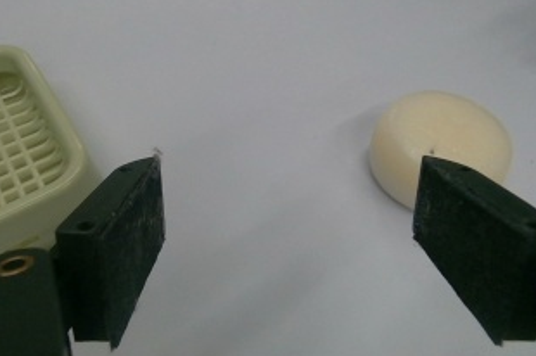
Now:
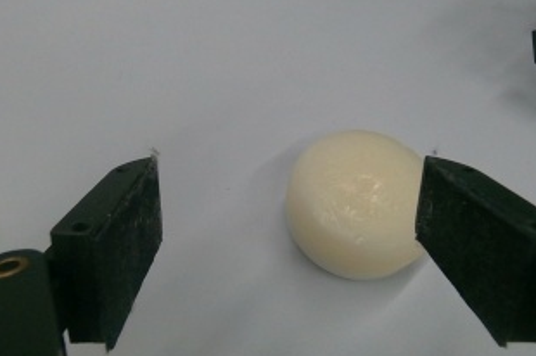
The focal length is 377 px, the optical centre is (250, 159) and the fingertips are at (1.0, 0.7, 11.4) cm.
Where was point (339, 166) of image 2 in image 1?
[423, 121]
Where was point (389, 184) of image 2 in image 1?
[468, 137]
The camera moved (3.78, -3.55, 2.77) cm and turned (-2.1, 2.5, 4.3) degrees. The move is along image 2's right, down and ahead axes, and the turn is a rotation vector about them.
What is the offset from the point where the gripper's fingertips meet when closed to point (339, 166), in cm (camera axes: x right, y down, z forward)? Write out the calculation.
Same point in image 1: (423, 121)
Lens distortion: small
Without the rotation = (423, 121) rotated by (2.1, -2.5, -4.3) degrees = (400, 96)
Parallax in y = 96 - 166 = -70 px
Pixels from centre = 96 - 159 = -63 px
Depth = (focal length × move down - pixels from centre × move ahead) / parallax = (377 × (-3.55) - (-63) × 2.77) / (-70) = (-1338.35 - (-174.51)) / (-70) = -1163.84 / (-70) = 16.6 cm
Right of the camera = (x - centre x) × depth / focal length = (339 - 250) × 16.6 / 377 = 3.9 cm
Down from the camera = (y - centre y) × depth / focal length = (166 - 159) × 16.6 / 377 = 0.3 cm
Offset = (right, down, depth) - fingertips = (3.9, 0.3, 16.6) - (1.0, 0.7, 11.4) = (2.9, -0.4, 5.2) cm
Would the fingertips close on that exact spot? no
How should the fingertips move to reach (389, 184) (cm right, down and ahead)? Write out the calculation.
Same point in image 1: (468, 137)
Lens distortion: small
Without the rotation = (468, 137) rotated by (2.1, -2.5, -4.3) degrees = (445, 108)
Parallax in y = 108 - 184 = -76 px
Pixels from centre = 108 - 159 = -51 px
Depth = (focal length × move down - pixels from centre × move ahead) / parallax = (377 × (-3.55) - (-51) × 2.77) / (-76) = (-1338.35 - (-141.27)) / (-76) = -1197.08 / (-76) = 15.8 cm
Right of the camera = (x - centre x) × depth / focal length = (389 - 250) × 15.8 / 377 = 5.8 cm
Down from the camera = (y - centre y) × depth / focal length = (184 - 159) × 15.8 / 377 = 1.0 cm
Offset = (right, down, depth) - fingertips = (5.8, 1.0, 15.8) - (1.0, 0.7, 11.4) = (4.8, 0.3, 4.4) cm
Would the fingertips close on that exact spot? no
